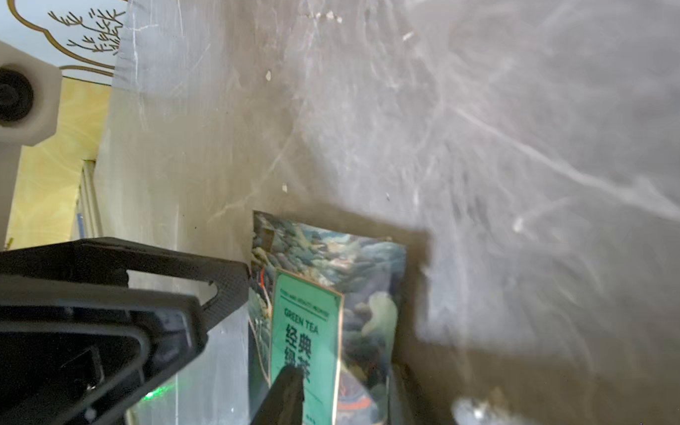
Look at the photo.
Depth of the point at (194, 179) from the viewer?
Its depth is about 201 mm.
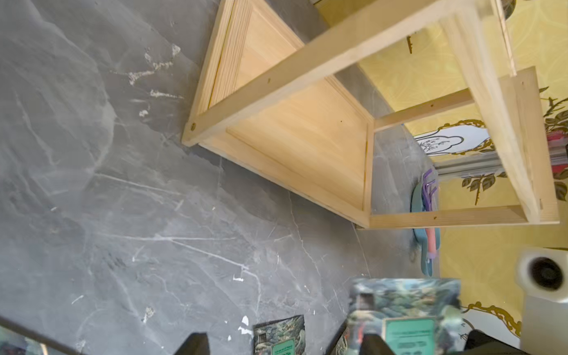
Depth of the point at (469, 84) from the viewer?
Its depth is about 135 mm.
